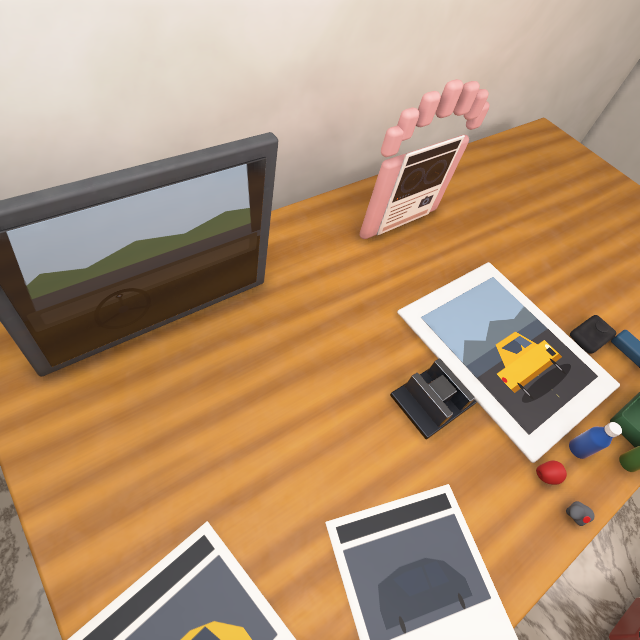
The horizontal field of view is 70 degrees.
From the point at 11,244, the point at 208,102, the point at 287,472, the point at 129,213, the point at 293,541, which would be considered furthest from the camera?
the point at 208,102

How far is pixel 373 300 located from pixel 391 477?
1.537ft

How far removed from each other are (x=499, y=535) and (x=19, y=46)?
128.8 centimetres

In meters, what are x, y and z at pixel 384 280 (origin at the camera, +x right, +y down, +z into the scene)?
(0.180, -0.110, 1.282)

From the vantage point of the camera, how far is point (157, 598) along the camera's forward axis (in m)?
0.78

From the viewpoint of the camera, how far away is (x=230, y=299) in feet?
3.80

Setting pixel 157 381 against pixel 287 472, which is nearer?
pixel 287 472

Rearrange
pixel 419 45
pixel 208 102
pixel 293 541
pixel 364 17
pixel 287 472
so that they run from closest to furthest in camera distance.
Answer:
pixel 293 541
pixel 287 472
pixel 208 102
pixel 364 17
pixel 419 45

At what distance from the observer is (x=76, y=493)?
849 millimetres

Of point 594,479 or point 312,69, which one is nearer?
point 594,479

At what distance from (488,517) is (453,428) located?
0.639ft

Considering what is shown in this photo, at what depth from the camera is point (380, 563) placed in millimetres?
863

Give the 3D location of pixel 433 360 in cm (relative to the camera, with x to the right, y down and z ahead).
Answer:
(28.5, 10.2, 115.3)

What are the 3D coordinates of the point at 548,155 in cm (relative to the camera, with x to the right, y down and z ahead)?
(89.9, -64.7, 180.8)

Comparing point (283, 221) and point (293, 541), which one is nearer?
point (293, 541)

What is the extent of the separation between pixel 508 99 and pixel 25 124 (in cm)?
179.2

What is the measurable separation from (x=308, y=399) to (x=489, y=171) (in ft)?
3.81

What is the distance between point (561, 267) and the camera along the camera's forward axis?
1437mm

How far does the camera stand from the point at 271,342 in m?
1.11

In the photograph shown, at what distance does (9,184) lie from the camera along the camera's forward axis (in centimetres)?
97.6

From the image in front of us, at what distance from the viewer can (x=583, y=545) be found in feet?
3.11

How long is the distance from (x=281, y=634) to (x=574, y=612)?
4.338 ft

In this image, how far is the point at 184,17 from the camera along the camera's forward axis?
936mm
